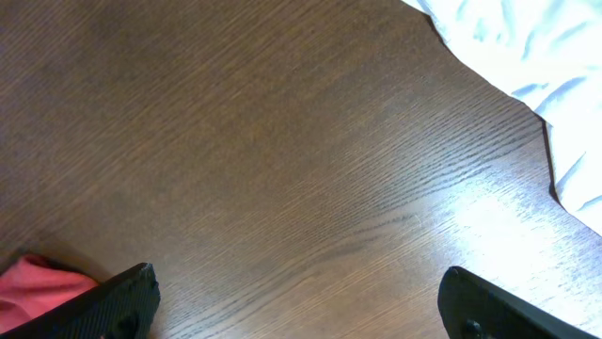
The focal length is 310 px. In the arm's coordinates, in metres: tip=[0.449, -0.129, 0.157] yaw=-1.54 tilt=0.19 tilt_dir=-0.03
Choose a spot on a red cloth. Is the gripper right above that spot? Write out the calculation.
Red cloth: at (39, 286)
Going straight down, the gripper lands at: (297, 164)
Offset right in the picture ≈ -0.240 m
Offset up in the picture ≈ -0.118 m
Picture right, in the arm's axes = (cos(yaw), sin(yaw)) = (cos(-1.54), sin(-1.54)) = (0.031, -1.000)
Picture up, in the arm's axes = (-sin(yaw), cos(yaw)) = (1.000, 0.031)
Move = offset right × picture right + offset up × picture up = -0.240 × (0.031, -1.000) + (-0.118) × (1.000, 0.031) = (-0.125, 0.236) m
Goal = tip + move = (0.449, -0.129) + (-0.125, 0.236) = (0.324, 0.107) m
Length of the move = √((-0.125)² + 0.236²) = 0.267 m
Lined up (within 0.02 m)? 0.267 ≥ 0.02, so no
